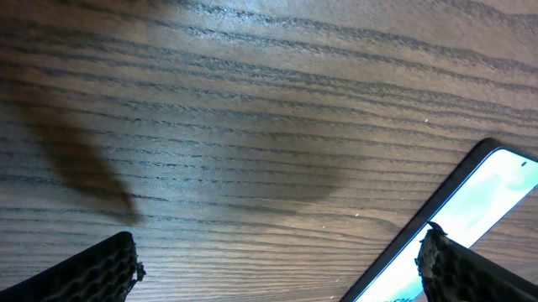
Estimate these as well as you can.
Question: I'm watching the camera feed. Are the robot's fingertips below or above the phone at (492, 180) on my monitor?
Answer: below

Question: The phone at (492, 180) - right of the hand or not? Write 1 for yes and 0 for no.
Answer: 1

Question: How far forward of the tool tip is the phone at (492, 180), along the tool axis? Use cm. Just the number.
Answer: 6.2

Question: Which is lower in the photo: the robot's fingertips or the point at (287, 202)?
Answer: the robot's fingertips

